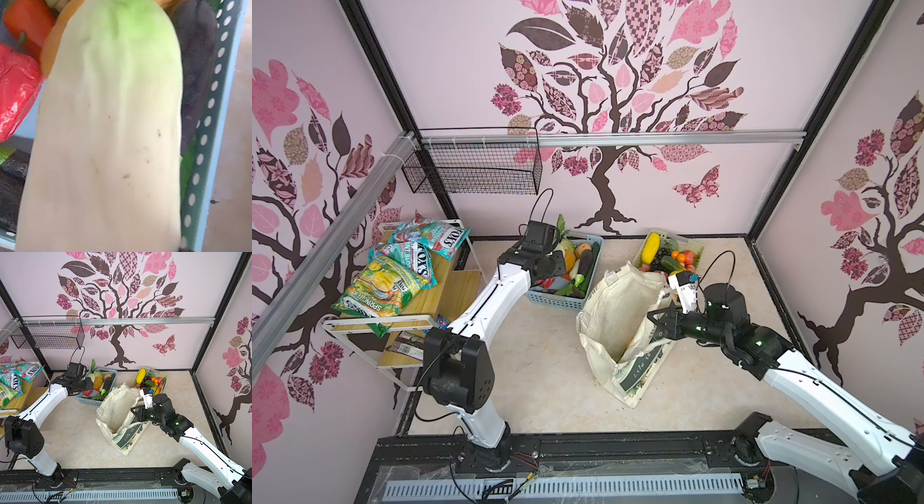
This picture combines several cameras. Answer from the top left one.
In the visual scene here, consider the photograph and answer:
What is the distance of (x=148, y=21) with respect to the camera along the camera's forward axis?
9.5cm

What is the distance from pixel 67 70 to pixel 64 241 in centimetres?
4.5

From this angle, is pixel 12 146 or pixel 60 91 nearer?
pixel 60 91

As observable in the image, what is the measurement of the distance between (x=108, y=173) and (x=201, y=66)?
0.540 ft

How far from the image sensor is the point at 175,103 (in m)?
0.097

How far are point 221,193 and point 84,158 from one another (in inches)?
10.87

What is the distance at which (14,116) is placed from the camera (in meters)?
0.232

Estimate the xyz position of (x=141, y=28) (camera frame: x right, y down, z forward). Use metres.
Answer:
(0.004, -0.028, 0.093)

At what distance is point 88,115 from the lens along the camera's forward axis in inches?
3.34

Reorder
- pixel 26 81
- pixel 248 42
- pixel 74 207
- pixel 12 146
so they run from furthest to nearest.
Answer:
pixel 248 42, pixel 12 146, pixel 26 81, pixel 74 207

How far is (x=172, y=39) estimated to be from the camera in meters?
0.100

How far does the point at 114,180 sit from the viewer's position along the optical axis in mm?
81

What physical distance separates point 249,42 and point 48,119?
33.6 cm

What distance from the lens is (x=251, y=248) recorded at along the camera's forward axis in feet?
1.095

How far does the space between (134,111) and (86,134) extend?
0.015 metres

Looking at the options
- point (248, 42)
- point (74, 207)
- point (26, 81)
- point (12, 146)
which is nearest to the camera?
point (74, 207)

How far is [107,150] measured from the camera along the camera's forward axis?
3.26 inches

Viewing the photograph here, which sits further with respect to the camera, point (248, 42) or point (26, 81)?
point (248, 42)

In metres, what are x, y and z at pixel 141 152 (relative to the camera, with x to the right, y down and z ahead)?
(0.004, 0.006, 0.085)

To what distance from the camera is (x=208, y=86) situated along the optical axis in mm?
232

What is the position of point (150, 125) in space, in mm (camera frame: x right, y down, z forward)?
(6, -1, 88)
